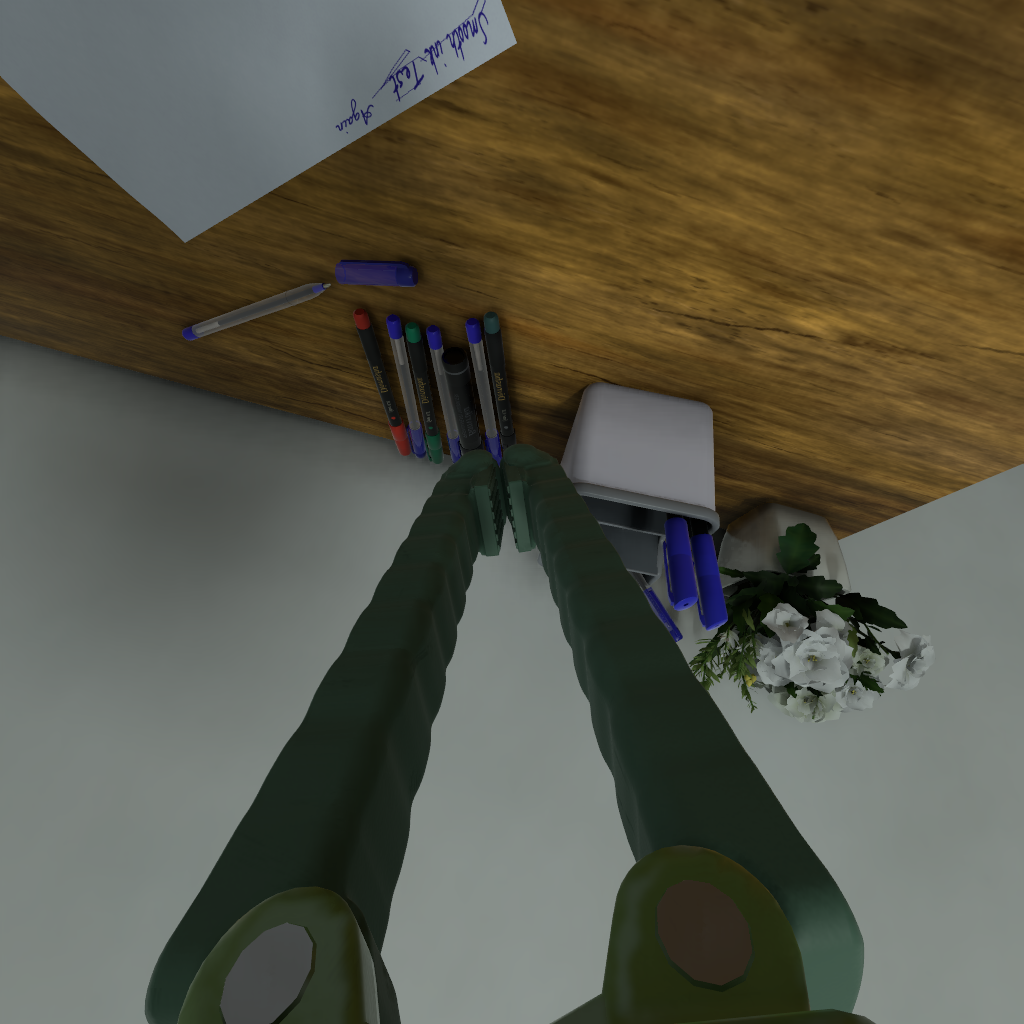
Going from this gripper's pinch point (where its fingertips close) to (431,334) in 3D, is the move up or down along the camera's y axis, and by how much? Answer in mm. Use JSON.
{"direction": "up", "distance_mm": 90}

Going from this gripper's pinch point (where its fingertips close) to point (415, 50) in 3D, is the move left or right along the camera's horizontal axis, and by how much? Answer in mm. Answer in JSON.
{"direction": "left", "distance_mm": 28}

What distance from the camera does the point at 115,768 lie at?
28.6 cm

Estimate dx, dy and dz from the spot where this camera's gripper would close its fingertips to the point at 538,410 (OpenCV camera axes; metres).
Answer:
(0.022, -0.059, 0.093)

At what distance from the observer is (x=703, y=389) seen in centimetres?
28.0

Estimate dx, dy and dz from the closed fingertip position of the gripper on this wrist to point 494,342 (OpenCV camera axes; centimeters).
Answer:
(-0.5, -8.3, 3.2)

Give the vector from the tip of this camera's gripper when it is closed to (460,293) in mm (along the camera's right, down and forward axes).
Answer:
(-23, -104, 18)

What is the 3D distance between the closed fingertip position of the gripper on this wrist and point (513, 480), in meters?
0.039

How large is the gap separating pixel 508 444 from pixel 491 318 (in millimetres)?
111

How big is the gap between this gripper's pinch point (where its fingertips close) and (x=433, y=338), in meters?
0.105

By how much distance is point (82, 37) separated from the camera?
0.587 feet

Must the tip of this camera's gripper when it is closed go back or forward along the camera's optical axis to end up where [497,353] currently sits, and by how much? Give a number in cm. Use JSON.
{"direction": "forward", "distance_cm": 4.0}

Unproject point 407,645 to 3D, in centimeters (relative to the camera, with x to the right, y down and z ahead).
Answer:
(-2.4, 3.0, 11.0)

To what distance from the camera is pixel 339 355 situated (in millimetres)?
315

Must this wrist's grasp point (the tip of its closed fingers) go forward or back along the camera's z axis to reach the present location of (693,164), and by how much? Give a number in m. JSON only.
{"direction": "back", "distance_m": 0.055}

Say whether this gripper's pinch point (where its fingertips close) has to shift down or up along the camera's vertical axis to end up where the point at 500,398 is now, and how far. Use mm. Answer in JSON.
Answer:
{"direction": "up", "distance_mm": 62}

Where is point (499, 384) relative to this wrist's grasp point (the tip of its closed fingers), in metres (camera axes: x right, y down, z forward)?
(-0.003, -0.068, 0.062)

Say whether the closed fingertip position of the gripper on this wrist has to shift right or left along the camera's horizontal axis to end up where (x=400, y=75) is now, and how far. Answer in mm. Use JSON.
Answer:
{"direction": "left", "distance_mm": 35}
